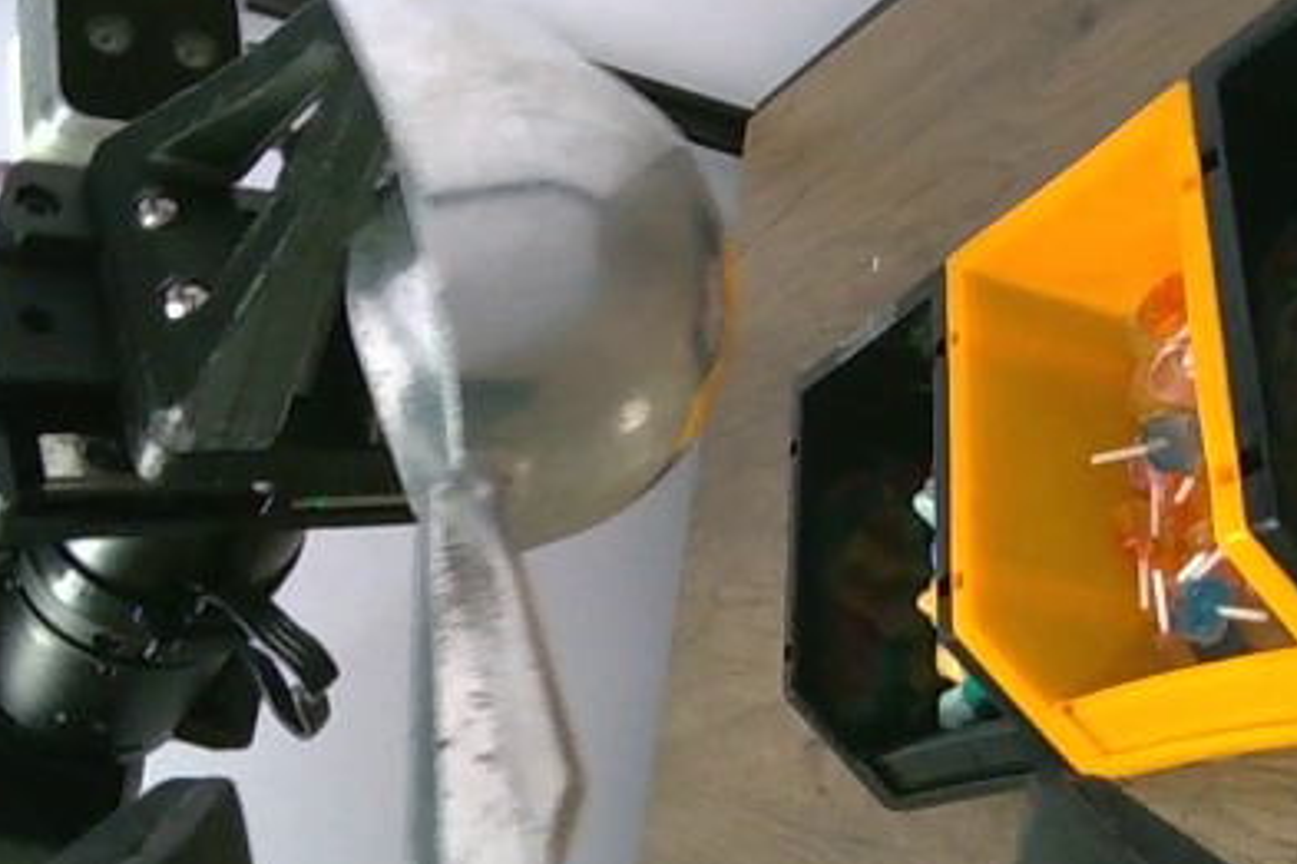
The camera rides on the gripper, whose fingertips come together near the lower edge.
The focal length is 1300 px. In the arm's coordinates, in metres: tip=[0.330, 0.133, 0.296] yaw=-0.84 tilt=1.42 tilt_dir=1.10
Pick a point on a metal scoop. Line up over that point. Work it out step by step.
Metal scoop: pixel (540, 259)
Spot straight below the gripper: (633, 850)
Offset right in the picture ≈ 0.008 m (measured parallel to the ground, though from here the point appears left of the landing spot)
Offset up in the picture ≈ 0.051 m
Picture right, in the arm's axes = (cos(yaw), sin(yaw)) = (cos(-0.84), sin(-0.84)) = (0.667, -0.745)
Picture up, in the arm's axes = (-sin(yaw), cos(yaw)) = (0.745, 0.667)
Move = offset right × picture right + offset up × picture up = 0.008 × (0.667, -0.745) + 0.051 × (0.745, 0.667) = (0.043, 0.028) m
Goal = tip + move = (0.330, 0.133) + (0.043, 0.028) = (0.373, 0.161) m
Distance to move = √(0.043² + 0.028²) = 0.051 m
Lined up before the move (within 0.02 m)? 0.051 ≥ 0.02, so no
